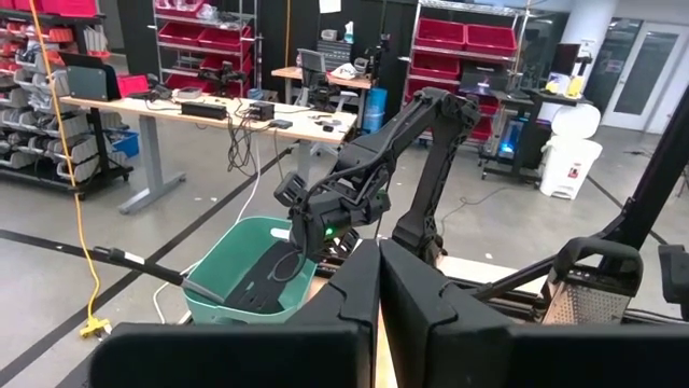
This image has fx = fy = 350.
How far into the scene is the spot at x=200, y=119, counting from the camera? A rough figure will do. 7 ft.
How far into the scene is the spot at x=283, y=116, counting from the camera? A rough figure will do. 8 ft.
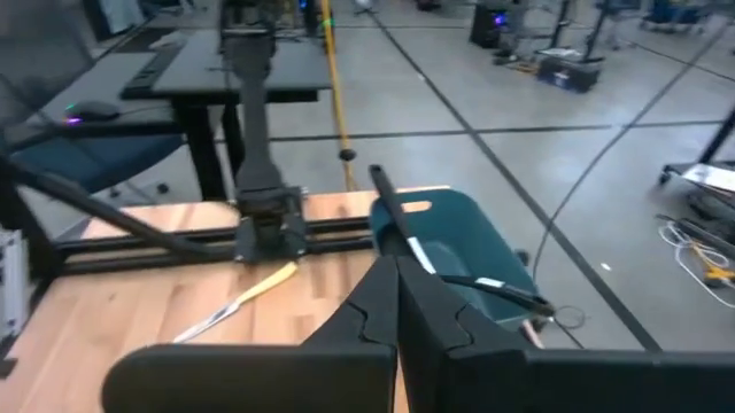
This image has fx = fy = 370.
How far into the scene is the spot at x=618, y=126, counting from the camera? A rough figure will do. 10 ft.
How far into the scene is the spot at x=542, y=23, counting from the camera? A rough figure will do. 16 ft.
